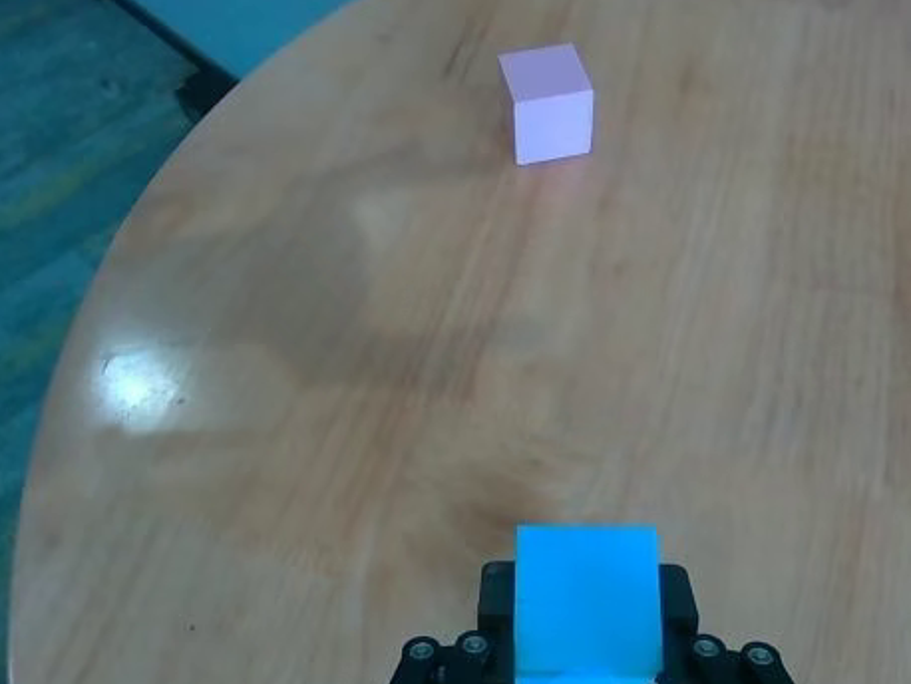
Prompt: need width of the pink cube @ (553, 98)
Response: 1.2 in

Prompt: Tell me the distance from the camera to the pink cube @ (553, 98).
Response: 11.4 in

Prompt: Need depth of the blue block @ (589, 599) from the camera.
Response: 6.0 in

Prompt: Judging from the image, how far is the pink cube @ (553, 98) from the blue block @ (589, 599)?
Response: 7.9 in

